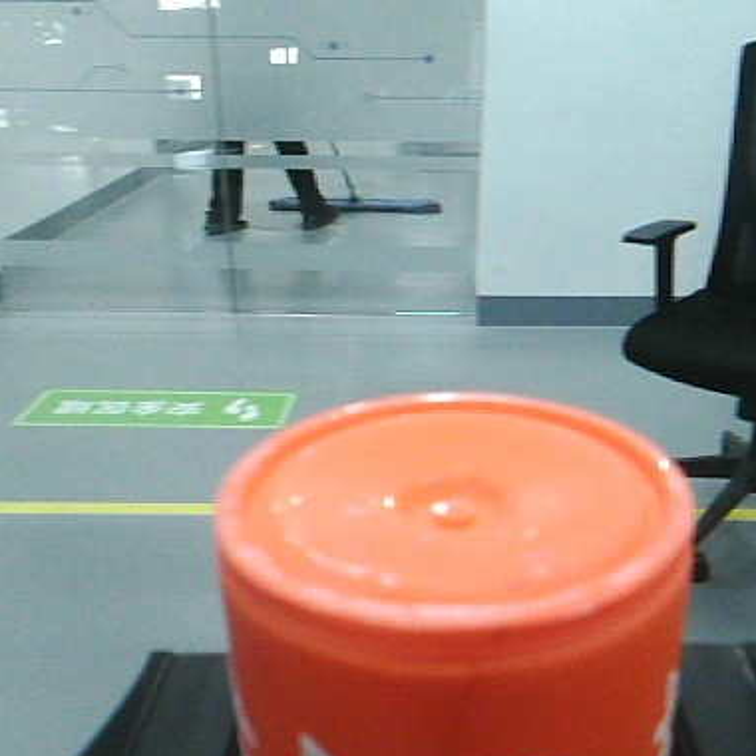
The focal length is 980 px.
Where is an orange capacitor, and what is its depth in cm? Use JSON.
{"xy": [454, 677], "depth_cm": 7.5}
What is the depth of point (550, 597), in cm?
7.6
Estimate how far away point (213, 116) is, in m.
3.38
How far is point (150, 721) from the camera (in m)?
0.09
